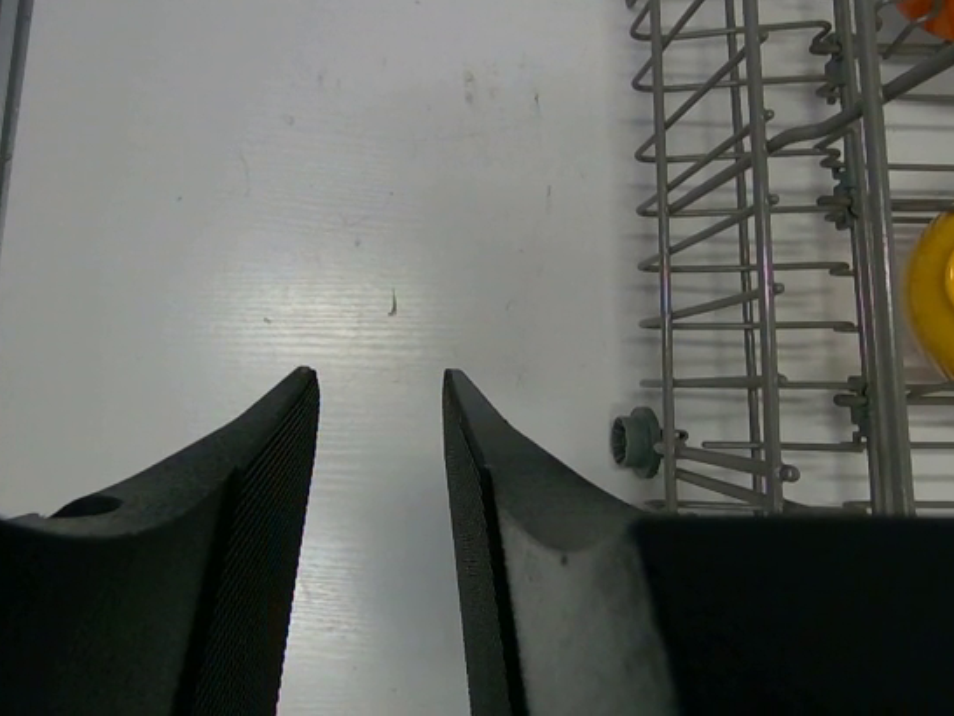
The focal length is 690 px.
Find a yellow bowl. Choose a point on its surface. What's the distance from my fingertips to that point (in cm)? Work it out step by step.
Where the fingertips would meet: at (377, 382), depth ≈ 14.9 cm
Yellow bowl: at (937, 269), depth ≈ 30.3 cm
Forward = object depth − fingertip depth = 30.3 − 14.9 = 15.4 cm
Right of the fingertips ≈ 24.5 cm
Down from the fingertips ≈ -3.2 cm
Total distance = √(forward² + right² + down²) = √(15.4² + 24.5² + (-3.2)²) = 29.1 cm
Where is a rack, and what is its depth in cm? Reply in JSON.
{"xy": [774, 70], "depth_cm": 39.8}
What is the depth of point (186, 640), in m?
0.066
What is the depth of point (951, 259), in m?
0.295
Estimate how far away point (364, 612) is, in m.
0.355
